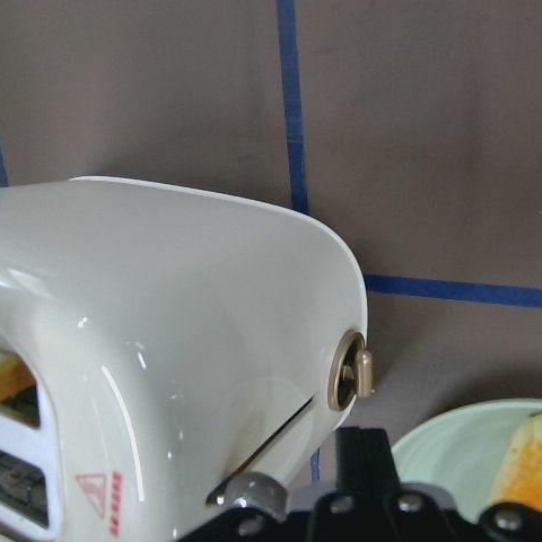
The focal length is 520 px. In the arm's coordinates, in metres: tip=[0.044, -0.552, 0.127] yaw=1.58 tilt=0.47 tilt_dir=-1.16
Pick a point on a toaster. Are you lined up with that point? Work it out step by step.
Toaster: at (185, 324)
Where the gripper would land: (450, 322)
Offset right in the picture: about -0.052 m
Offset up in the picture: about 0.042 m
Picture right, in the arm's axes = (cos(yaw), sin(yaw)) = (cos(1.58), sin(1.58)) = (-0.009, 1.000)
Picture up, in the arm's axes = (-sin(yaw), cos(yaw)) = (-1.000, -0.009)
Move = offset right * picture right + offset up * picture up = -0.052 * (-0.009, 1.000) + 0.042 * (-1.000, -0.009) = (-0.042, -0.052) m
Target = tip + move = (0.044, -0.552) + (-0.042, -0.052) = (0.002, -0.604) m
Distance to move = sqrt((-0.042)^2 + (-0.052)^2) = 0.067 m
Lined up (within 0.02 m)? 0.067 >= 0.02, so no
